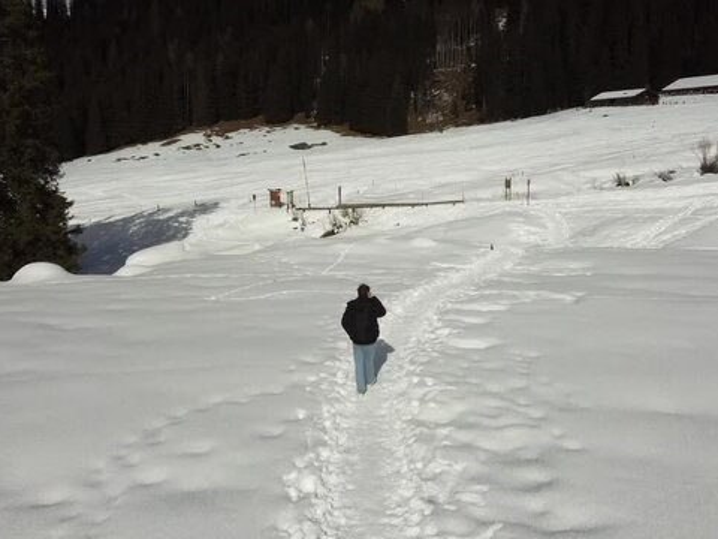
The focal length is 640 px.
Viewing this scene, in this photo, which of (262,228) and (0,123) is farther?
(262,228)

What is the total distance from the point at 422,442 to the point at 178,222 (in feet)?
90.0

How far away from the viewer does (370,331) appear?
8566mm

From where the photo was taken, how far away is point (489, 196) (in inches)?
1212

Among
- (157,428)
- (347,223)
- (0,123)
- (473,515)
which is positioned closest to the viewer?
(473,515)

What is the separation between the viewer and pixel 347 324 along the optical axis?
8.68 metres

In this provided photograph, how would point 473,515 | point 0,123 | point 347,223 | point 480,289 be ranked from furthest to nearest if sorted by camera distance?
point 347,223, point 0,123, point 480,289, point 473,515

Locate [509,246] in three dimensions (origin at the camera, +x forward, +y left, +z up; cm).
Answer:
(2157, -511, 79)

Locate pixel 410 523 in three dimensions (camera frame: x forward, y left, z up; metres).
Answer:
(5.47, -0.44, -2.17)

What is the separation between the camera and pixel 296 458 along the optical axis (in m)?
6.69

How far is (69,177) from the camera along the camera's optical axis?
199 feet

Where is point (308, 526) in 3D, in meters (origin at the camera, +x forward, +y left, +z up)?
(5.47, 0.42, -2.17)

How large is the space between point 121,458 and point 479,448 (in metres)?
3.70

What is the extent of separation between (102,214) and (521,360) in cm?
3198

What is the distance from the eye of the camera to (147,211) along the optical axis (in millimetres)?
35785

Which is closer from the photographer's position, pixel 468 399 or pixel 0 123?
pixel 468 399

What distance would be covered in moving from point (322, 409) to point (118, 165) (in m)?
65.9

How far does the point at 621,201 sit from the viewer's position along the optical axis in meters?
26.5

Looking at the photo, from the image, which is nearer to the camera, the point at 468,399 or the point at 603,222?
the point at 468,399

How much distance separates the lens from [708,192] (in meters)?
25.6

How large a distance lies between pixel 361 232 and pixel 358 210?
2.02 metres

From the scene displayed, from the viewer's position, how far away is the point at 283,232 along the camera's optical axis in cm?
2900

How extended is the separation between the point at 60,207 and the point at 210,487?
20020 mm
